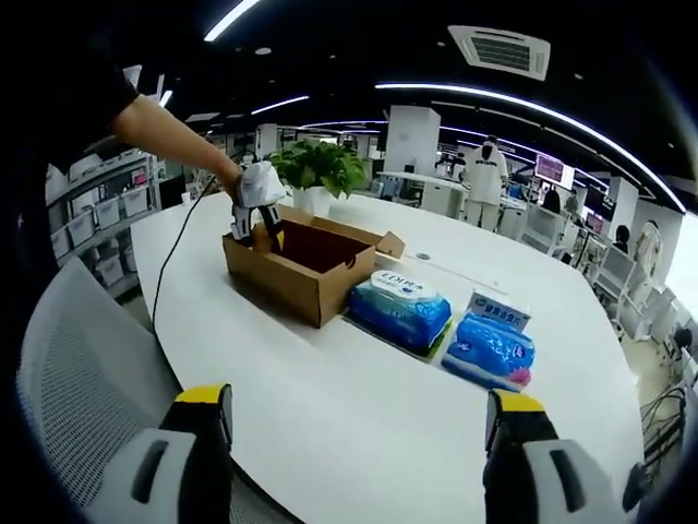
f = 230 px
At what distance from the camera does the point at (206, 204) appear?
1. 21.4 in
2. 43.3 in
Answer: 2
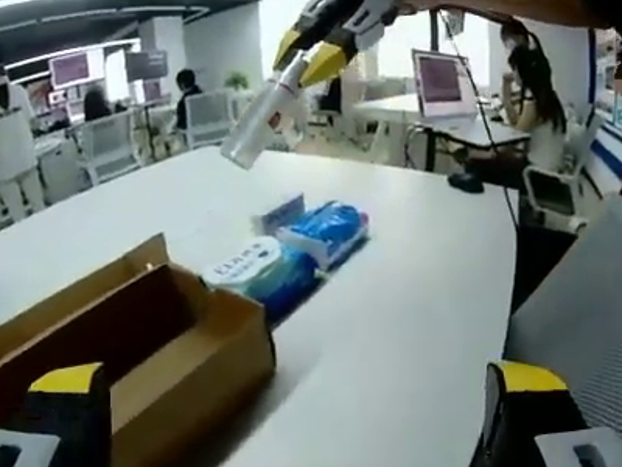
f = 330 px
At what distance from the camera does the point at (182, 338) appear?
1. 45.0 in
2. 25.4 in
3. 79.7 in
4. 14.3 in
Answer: 4
